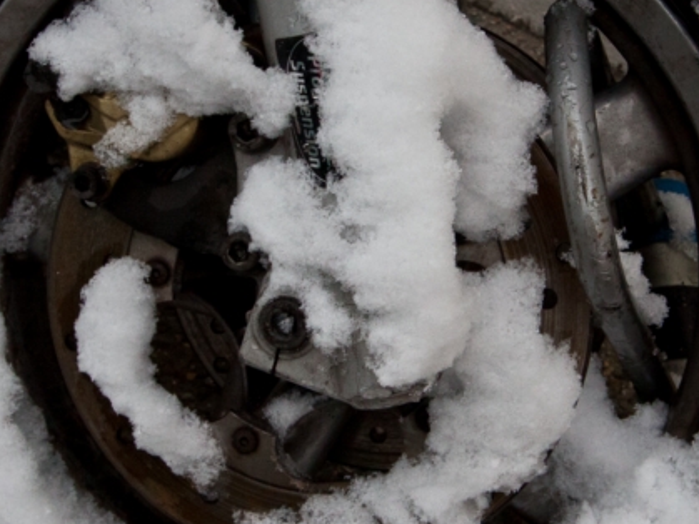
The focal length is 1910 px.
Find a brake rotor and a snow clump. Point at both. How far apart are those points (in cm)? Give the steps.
Brake rotor: at (249, 393), depth: about 98.2 cm
Snow clump: at (157, 45), depth: about 87.4 cm
Offset in the image plane: about 17.1 cm
Depth offset = 98.2 - 87.4 = 10.8 cm
Distance = sqrt(offset in the image plane^2 + depth offset^2) = sqrt(17.1^2 + 10.8^2) = 20.2 cm
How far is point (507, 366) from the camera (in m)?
0.927
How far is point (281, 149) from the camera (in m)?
0.871
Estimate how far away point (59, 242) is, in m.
0.945
